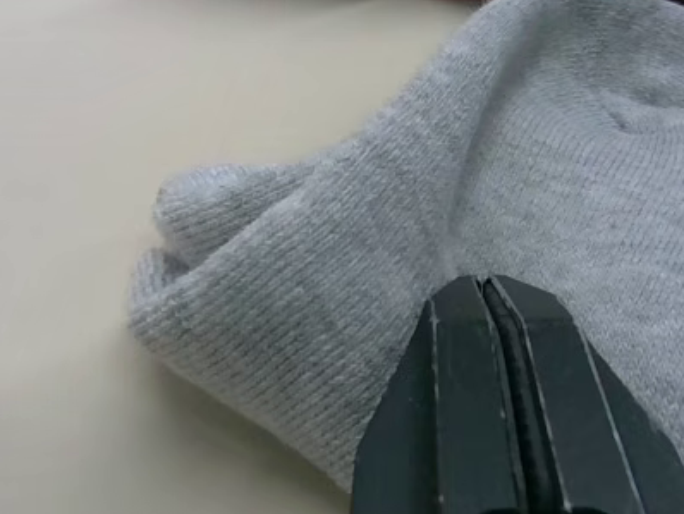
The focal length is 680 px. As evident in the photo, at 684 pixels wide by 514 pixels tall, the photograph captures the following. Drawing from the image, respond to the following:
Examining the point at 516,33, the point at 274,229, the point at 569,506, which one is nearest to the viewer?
the point at 569,506

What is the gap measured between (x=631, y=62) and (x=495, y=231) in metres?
0.056

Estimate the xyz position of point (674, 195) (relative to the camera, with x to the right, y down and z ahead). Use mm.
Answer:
(59, -11, 114)

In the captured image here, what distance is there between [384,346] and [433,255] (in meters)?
0.017

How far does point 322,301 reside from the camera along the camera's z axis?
0.284 feet

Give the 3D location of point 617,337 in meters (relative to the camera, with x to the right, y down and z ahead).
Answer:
(0.039, 0.011, 0.092)

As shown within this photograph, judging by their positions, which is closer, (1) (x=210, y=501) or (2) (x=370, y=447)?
(2) (x=370, y=447)

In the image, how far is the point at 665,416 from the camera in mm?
82

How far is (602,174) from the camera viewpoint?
0.121 metres

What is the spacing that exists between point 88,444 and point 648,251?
0.292ft

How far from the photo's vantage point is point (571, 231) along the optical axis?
0.110m

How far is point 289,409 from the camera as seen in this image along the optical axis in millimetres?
87

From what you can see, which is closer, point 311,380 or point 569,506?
point 569,506

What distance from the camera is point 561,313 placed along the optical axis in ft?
0.241

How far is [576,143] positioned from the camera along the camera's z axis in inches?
4.91

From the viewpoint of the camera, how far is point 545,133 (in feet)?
0.409

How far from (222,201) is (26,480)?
0.153 ft

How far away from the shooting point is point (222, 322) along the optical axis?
0.282ft

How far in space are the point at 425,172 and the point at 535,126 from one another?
0.038m

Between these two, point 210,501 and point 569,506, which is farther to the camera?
point 210,501

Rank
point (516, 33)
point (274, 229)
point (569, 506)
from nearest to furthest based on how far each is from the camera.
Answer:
point (569, 506) → point (274, 229) → point (516, 33)

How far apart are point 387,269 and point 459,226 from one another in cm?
2.2

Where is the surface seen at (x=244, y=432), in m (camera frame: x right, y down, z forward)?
(-0.013, 0.023, 0.091)
